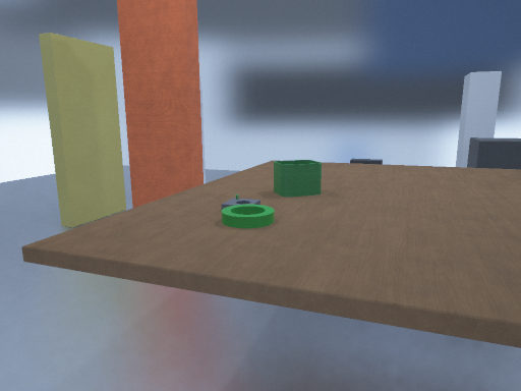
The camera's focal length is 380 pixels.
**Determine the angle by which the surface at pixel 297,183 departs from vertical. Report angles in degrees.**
0 degrees.

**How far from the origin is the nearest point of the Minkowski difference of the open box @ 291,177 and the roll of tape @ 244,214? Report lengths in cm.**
21 cm.

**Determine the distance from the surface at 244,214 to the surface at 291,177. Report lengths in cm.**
25 cm.

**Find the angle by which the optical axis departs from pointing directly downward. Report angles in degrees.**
78 degrees.

